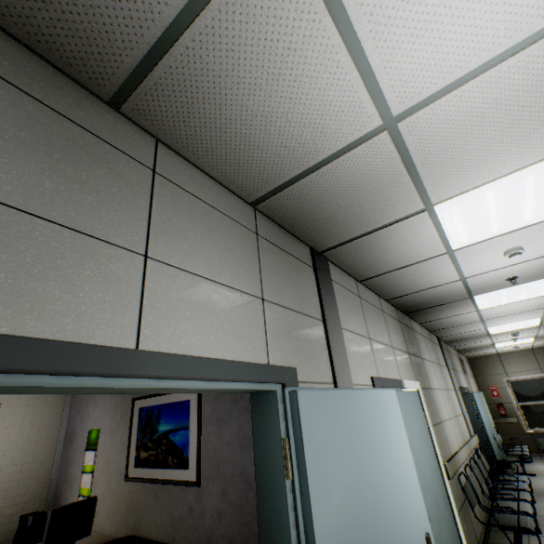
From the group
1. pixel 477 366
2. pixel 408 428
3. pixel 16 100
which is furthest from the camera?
pixel 477 366

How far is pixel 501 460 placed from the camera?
656cm

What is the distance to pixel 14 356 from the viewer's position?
79cm

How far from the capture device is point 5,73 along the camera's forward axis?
3.42 ft

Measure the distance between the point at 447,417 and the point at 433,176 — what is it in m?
4.86

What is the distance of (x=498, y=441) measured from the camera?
28.9 feet

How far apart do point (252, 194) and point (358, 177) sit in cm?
71

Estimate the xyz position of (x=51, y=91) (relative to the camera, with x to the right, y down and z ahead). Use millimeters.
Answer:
(-881, -721, 1168)

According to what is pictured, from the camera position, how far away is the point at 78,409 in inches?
181

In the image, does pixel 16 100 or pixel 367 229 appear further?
pixel 367 229

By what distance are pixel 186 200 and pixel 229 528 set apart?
2669 millimetres

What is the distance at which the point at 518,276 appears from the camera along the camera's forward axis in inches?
157

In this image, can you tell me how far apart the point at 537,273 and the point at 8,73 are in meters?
5.30

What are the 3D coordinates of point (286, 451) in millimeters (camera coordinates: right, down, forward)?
(75, 925, 1534)

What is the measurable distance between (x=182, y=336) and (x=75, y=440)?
181 inches

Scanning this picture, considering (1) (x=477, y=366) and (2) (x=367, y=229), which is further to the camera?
(1) (x=477, y=366)

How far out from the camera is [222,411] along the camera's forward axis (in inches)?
113

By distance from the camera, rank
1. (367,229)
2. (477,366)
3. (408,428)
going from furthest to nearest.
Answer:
1. (477,366)
2. (408,428)
3. (367,229)

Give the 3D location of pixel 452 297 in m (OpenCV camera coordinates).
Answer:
(2.68, 0.37, 4.51)

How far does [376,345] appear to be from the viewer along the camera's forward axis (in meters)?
3.38

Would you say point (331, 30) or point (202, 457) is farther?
point (202, 457)

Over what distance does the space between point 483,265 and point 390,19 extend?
3.20m

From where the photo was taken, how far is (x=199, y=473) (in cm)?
279
